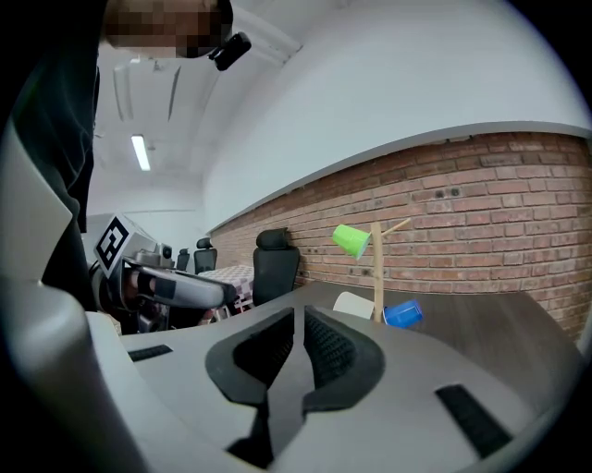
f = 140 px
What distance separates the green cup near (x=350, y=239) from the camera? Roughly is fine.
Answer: 31 cm, roughly.
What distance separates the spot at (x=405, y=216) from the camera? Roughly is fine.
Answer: 57 cm, roughly.
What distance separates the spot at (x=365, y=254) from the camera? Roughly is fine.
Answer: 73 cm, roughly.
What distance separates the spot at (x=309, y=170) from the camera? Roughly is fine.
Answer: 78 cm, roughly.
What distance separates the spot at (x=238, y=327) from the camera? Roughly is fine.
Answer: 48 cm, roughly.
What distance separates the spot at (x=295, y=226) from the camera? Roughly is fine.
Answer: 110 cm, roughly.
